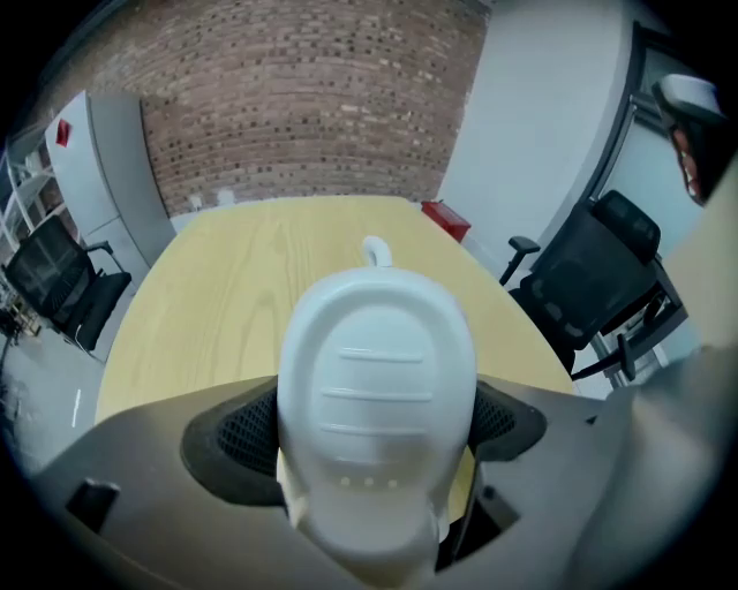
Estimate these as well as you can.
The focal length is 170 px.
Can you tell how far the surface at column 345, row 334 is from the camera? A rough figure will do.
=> That's 67 mm.
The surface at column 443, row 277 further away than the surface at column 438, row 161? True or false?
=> False
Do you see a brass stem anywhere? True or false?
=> False
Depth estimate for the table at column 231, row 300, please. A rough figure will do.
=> About 182 mm from the camera.
